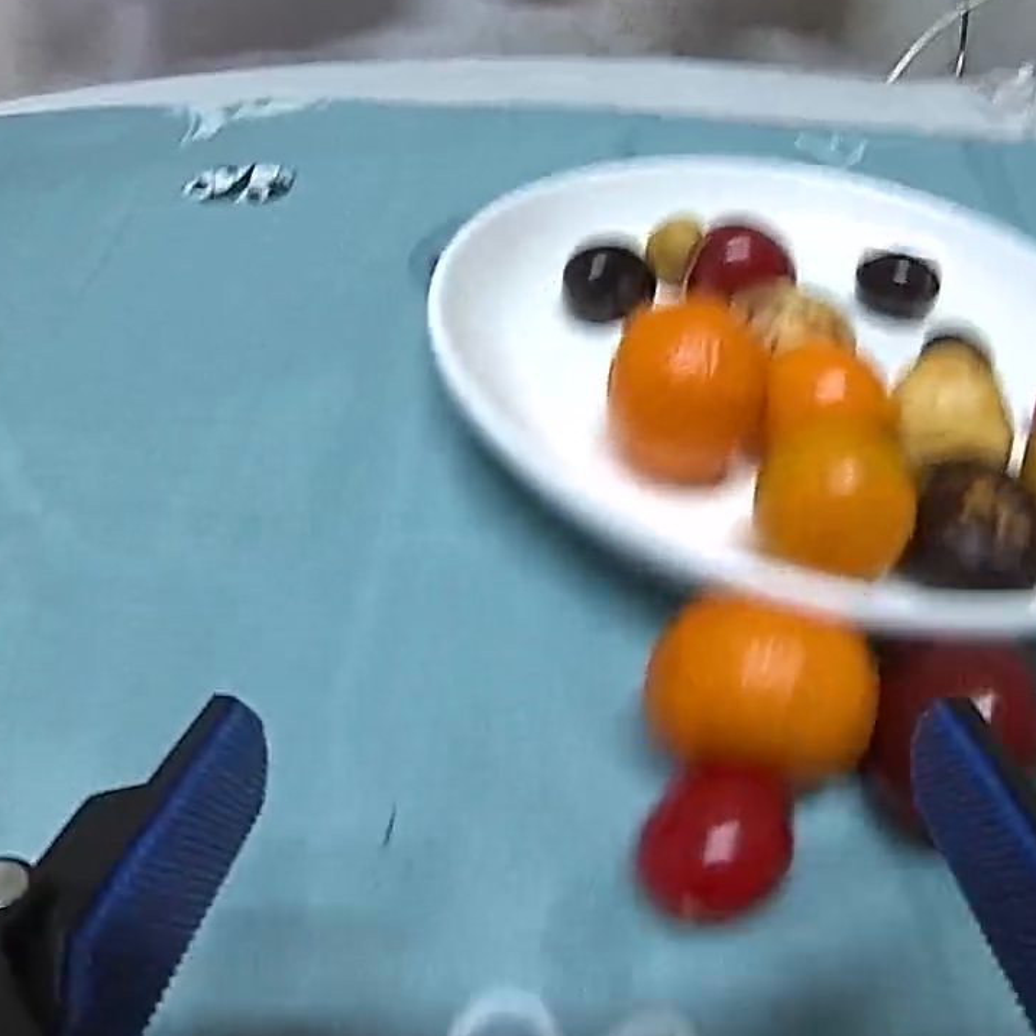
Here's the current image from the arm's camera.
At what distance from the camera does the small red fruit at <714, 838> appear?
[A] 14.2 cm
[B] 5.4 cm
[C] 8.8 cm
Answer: A
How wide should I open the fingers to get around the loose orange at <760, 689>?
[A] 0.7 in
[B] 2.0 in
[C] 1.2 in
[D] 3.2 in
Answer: C
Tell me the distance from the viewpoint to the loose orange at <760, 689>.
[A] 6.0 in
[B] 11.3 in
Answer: A
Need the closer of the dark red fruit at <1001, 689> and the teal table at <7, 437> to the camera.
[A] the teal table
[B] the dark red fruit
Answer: B
